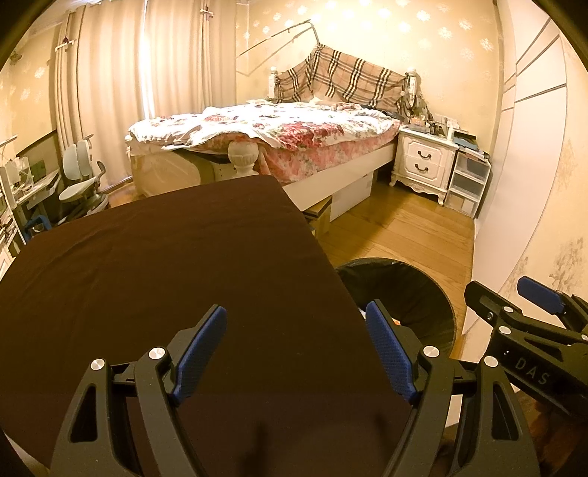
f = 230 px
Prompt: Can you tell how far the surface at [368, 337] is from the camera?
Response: about 17.5 cm

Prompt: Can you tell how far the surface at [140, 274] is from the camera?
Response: about 23.6 cm

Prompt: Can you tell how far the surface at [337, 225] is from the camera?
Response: about 139.0 cm

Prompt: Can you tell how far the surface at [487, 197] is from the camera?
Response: about 131.3 cm

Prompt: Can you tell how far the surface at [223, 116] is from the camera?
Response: about 103.0 cm

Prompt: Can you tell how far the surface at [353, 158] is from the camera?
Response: about 122.0 cm

